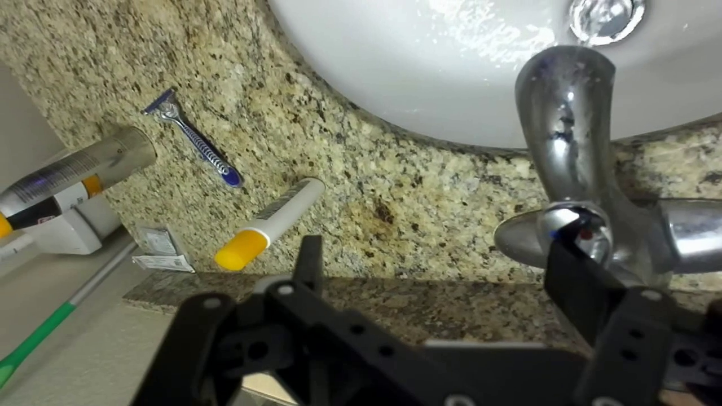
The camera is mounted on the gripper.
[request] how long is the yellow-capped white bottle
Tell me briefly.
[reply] It measures roughly 11.8 cm.
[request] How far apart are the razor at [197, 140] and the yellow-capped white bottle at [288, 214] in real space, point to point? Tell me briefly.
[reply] Around 16.9 cm.
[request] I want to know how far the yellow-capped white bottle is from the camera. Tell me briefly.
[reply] Close to 35.0 cm.
